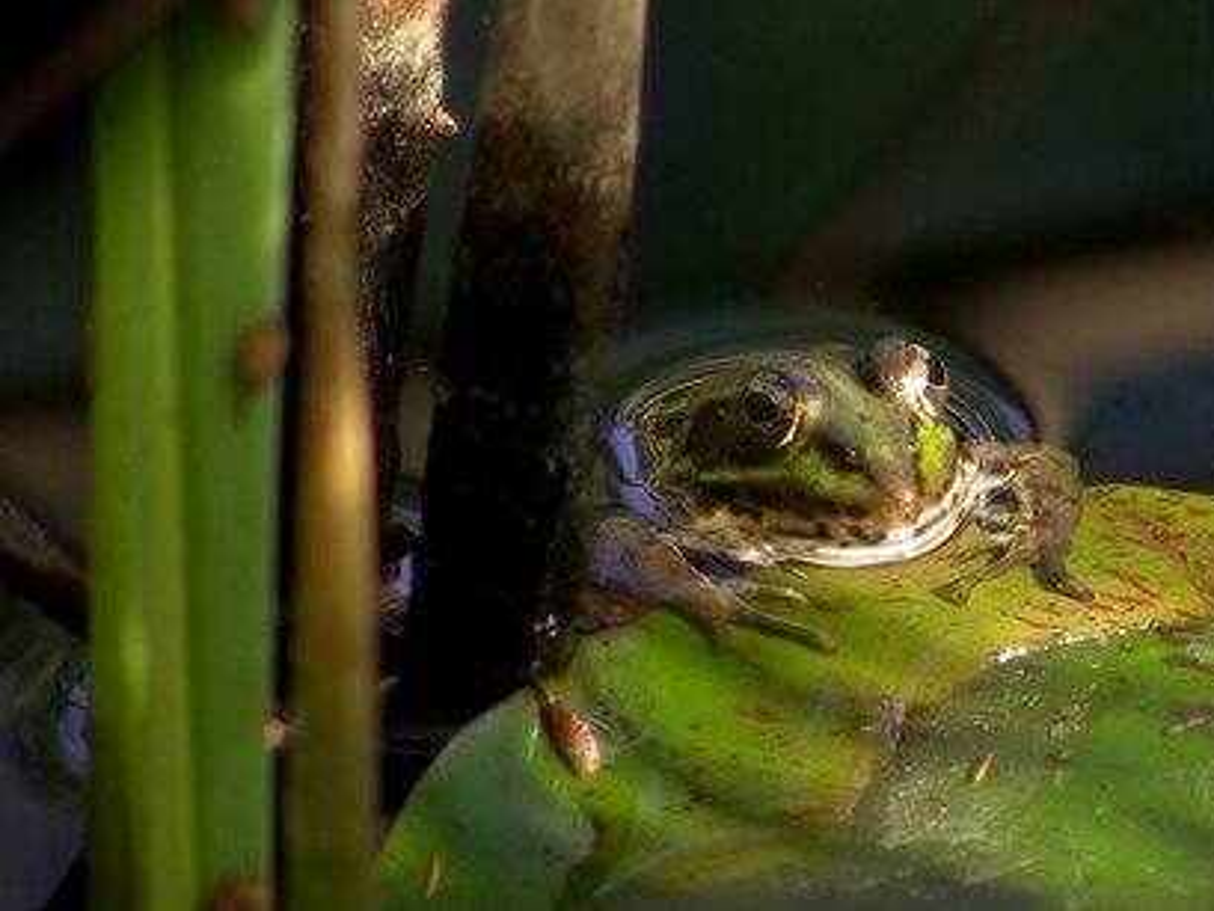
the depth at the frog at pixel (820, 485)?
a) 303 mm
b) 196 mm
a
